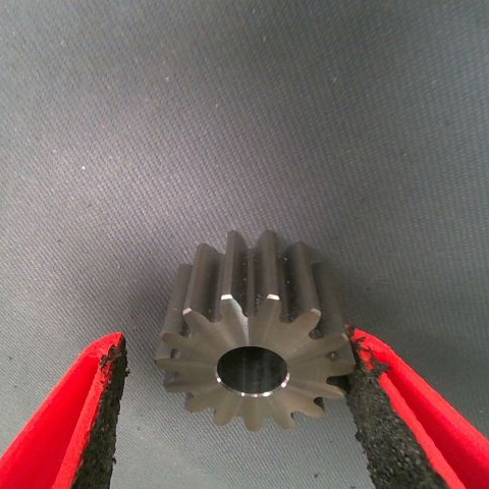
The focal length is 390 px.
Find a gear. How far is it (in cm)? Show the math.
Pixel: (253, 336)
Edge pixels: (167, 308), (354, 355)
Size in pixels = √((354 − 167)² + (355 − 308)²) = 193 px
Actual size ≈ 3.9 cm
Depth = focal length × actual size ÷ size in pixels = 390 × 3.9 ÷ 193 = 7.9 cm
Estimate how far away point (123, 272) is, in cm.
10.0
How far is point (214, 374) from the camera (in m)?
0.083
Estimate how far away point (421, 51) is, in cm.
6.7
